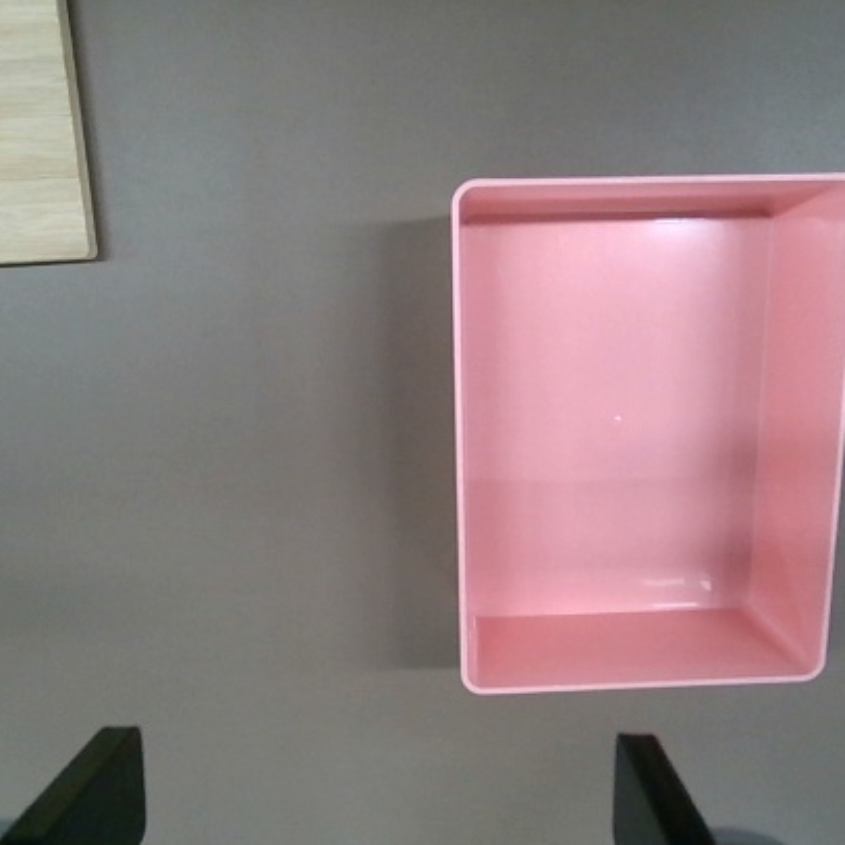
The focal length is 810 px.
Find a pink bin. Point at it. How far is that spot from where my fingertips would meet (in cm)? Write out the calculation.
Where the fingertips would meet: at (386, 748), depth ≈ 16.4 cm
Pink bin: at (652, 337), depth ≈ 57.9 cm
Forward = object depth - fingertip depth = 57.9 - 16.4 = 41.5 cm
Right of the fingertips ≈ 16.5 cm
Down from the fingertips ≈ -14.5 cm
Straight-line distance = sqrt(forward^2 + right^2 + down^2) = sqrt(41.5^2 + 16.5^2 + (-14.5)^2) = 47.0 cm
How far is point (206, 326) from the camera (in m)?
0.568
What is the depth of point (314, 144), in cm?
54.5
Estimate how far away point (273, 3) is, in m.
0.525
